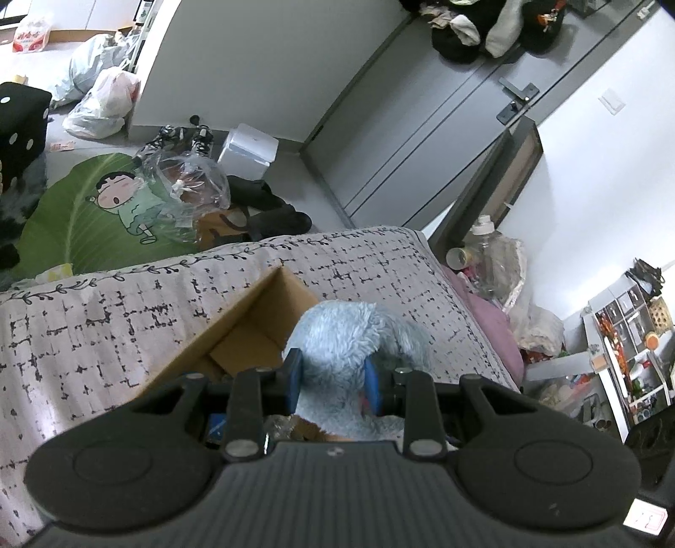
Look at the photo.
If I'm looking through this camera, how far away is the surface at (489, 324)? (in centimeters) No need to be exact.
The distance from the camera to the surface at (489, 324) is 69 cm.
How far from the camera would you say the surface at (320, 42) is? (in centimeters) No need to be exact.
Looking through the camera, the surface at (320, 42) is about 100 cm away.
what is distance of the surface at (306, 431) to the camera
(in centimeters) No need to be exact.
Measured from the camera, the surface at (306, 431) is 29 cm away.
distance from the surface at (241, 54) to the surface at (545, 81)? (in centimeters) No need to be exact.
Straight-line distance, the surface at (241, 54) to the surface at (545, 81): 111 cm.
Work out which of the surface at (63, 284) and the surface at (340, 56) is closer to the camera.
Weighing the surface at (63, 284) against the surface at (340, 56) for camera distance, the nearer is the surface at (63, 284).
